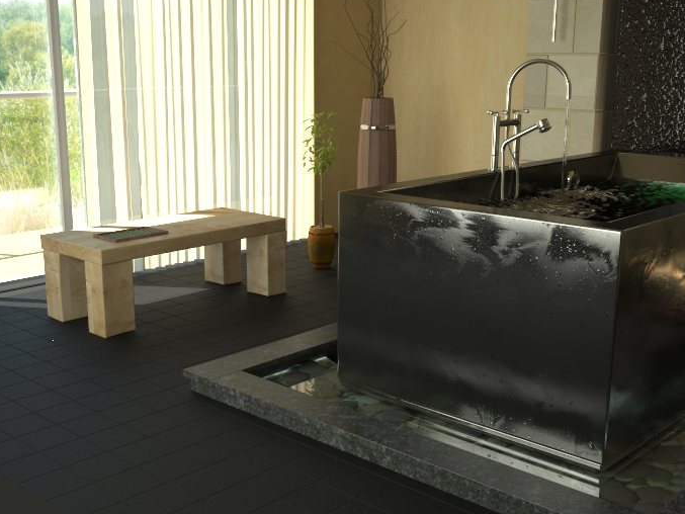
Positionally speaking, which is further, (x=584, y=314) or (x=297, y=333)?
(x=297, y=333)

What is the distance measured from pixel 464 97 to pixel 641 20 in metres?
1.43

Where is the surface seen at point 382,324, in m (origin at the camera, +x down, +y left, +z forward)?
(0.24, -0.14, 3.15)

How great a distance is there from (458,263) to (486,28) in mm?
3334

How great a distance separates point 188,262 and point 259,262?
0.93 m

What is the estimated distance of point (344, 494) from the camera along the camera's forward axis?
8.37 feet

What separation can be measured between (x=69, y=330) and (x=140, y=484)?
64.9 inches

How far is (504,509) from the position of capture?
2.44 m

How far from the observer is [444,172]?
6.21 meters

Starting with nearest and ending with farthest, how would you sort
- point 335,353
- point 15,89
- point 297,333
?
point 335,353 → point 297,333 → point 15,89

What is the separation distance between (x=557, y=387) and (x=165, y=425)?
130cm

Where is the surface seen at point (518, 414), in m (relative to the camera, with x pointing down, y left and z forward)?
(0.49, -0.55, 2.82)

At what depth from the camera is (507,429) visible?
2856mm

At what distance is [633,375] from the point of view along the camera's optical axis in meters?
2.70

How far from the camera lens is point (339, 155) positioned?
630 centimetres

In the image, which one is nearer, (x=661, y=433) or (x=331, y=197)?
(x=661, y=433)

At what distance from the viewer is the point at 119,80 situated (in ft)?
16.0

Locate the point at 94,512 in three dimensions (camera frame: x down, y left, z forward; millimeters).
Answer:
(703, 682, 2433)

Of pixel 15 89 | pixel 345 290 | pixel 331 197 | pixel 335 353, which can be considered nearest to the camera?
pixel 345 290

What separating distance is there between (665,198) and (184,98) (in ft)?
8.99

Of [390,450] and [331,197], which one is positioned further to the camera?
[331,197]

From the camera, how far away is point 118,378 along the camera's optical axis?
3.46 meters

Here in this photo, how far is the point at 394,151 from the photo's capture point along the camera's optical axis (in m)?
5.48
